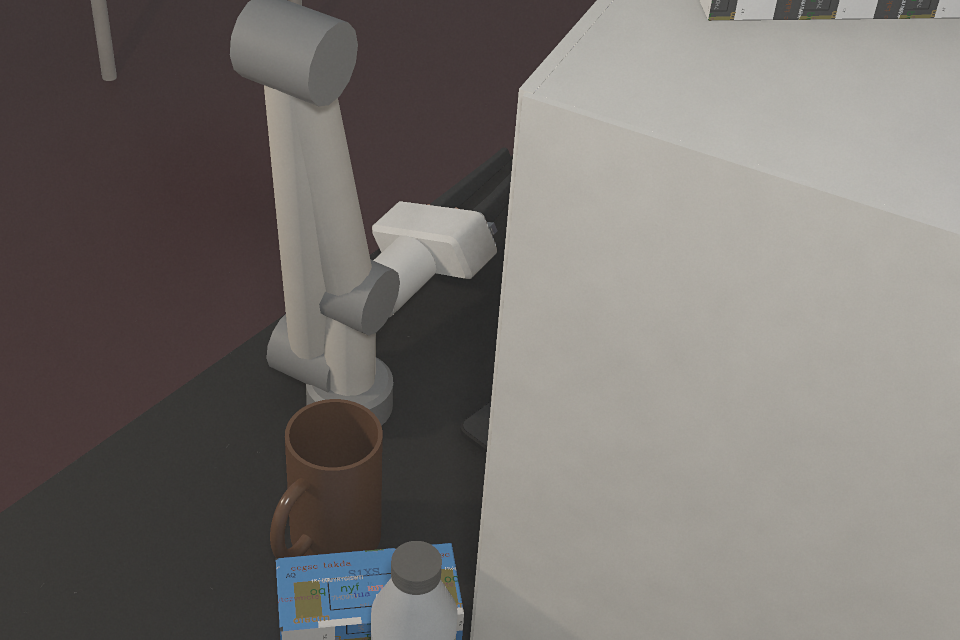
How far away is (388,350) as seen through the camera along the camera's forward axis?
1196mm

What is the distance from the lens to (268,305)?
2262mm

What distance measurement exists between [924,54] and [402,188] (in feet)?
6.22

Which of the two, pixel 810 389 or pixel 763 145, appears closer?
pixel 763 145

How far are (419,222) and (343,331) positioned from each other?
16.9 centimetres

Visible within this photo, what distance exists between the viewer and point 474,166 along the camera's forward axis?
257.3 cm

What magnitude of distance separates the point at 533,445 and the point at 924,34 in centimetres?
28.5

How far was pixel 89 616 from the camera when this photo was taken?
3.217ft

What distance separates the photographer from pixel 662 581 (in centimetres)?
76.5

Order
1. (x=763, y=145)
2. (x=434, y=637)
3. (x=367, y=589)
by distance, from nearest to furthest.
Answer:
(x=763, y=145) < (x=434, y=637) < (x=367, y=589)

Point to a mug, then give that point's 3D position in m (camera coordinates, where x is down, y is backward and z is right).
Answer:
(330, 493), at (0.120, -0.964, -0.104)

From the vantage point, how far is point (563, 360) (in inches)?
27.37

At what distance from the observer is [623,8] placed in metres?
0.67

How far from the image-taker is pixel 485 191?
53.90 inches

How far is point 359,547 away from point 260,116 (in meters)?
1.76

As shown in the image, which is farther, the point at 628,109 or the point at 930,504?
the point at 930,504

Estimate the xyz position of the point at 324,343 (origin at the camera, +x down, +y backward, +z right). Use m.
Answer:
(0.018, -1.084, -0.121)

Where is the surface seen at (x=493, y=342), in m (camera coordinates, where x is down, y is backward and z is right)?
(0.020, -1.211, 0.012)
